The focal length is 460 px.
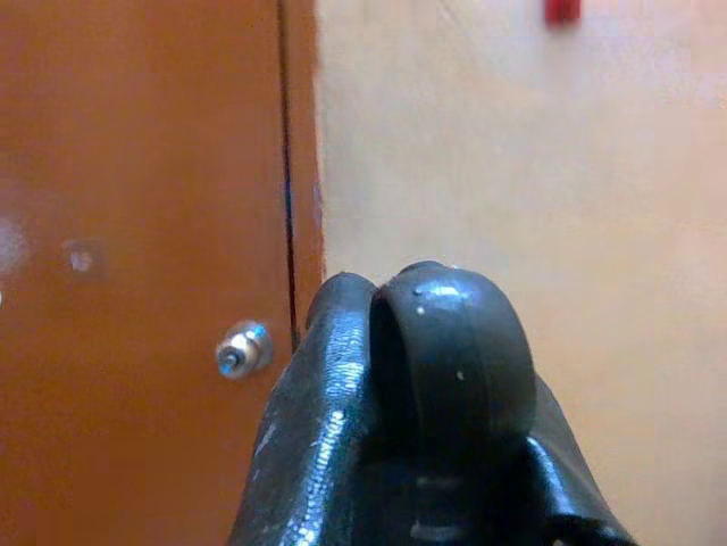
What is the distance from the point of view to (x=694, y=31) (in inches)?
19.34

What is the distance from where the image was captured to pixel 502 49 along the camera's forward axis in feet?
1.666

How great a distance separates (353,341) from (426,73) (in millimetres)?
512

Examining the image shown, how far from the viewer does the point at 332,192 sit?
0.546 meters

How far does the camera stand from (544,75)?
50.6cm

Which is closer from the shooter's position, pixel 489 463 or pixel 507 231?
pixel 489 463

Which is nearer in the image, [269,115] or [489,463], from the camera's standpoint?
[489,463]

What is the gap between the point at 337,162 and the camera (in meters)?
0.540

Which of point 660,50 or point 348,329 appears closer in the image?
point 348,329

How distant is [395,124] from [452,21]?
0.128m

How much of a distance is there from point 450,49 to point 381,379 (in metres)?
0.529

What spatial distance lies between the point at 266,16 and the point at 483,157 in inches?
11.08

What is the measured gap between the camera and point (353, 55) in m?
0.526

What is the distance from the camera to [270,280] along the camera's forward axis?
1.732 ft

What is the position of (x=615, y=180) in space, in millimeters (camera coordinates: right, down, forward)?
(274, -94, 504)

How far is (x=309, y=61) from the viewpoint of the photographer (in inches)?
19.59

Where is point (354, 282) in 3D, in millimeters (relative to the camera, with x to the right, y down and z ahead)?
(-2, 3, 84)

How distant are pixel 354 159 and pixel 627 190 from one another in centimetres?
30.4

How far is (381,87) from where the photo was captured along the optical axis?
525mm

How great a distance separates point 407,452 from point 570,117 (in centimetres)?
53.3

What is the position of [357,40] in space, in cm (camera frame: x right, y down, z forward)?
(-1.0, -25.8, 52.4)
